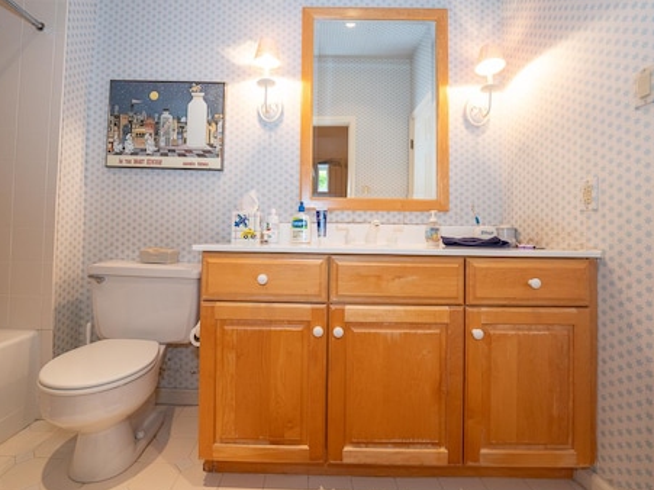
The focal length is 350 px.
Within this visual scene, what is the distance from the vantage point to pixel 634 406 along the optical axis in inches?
47.2

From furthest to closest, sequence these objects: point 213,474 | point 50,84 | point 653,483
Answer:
point 50,84 → point 213,474 → point 653,483

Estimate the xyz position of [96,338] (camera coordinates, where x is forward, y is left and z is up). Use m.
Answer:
(1.74, 1.19, -0.48)

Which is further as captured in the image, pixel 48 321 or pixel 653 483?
pixel 48 321

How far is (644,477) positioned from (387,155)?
1492 millimetres

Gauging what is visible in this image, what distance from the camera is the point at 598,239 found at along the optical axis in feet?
4.33

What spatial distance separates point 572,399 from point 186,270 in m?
1.58

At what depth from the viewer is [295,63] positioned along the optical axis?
5.86ft

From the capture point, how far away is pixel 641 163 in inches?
45.1

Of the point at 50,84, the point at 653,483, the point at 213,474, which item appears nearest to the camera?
the point at 653,483

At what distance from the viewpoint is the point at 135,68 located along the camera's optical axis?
1.75 metres

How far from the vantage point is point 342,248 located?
128 cm

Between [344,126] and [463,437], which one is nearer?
[463,437]

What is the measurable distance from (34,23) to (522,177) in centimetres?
250

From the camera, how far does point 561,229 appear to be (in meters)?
1.48

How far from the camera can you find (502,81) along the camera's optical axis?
184 centimetres

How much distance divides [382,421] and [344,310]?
0.42 meters

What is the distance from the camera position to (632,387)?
1.20 metres

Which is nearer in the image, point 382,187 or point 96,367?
point 96,367

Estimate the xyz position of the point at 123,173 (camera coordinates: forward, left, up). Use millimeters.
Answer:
(1762, 1089, 386)

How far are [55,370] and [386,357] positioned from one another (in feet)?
3.86

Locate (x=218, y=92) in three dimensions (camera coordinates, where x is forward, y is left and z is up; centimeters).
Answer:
(177, 59, 82)

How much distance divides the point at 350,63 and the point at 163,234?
1.34 meters
